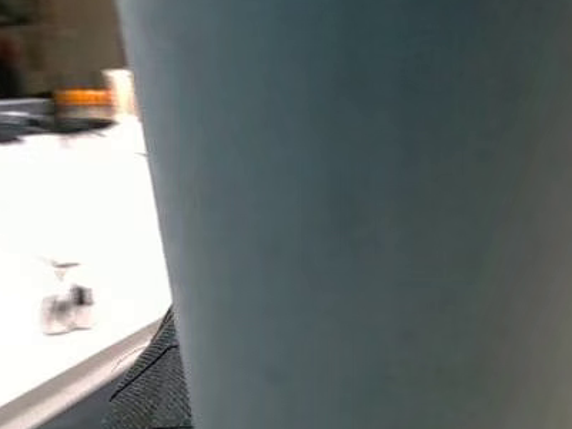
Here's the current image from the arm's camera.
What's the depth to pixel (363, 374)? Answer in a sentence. The camera sees pixel (363, 374) at a depth of 4.8 cm.
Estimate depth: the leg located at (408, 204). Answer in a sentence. Seen from the camera, the leg located at (408, 204) lies at a depth of 4.1 cm.
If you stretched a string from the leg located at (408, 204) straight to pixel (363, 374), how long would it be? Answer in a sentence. The segment joining the leg located at (408, 204) and pixel (363, 374) has a length of 1.6 cm.
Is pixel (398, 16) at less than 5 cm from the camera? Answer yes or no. yes
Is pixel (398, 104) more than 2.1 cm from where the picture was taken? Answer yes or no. yes
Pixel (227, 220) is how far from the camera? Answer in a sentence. Pixel (227, 220) has a depth from the camera of 4.8 cm.
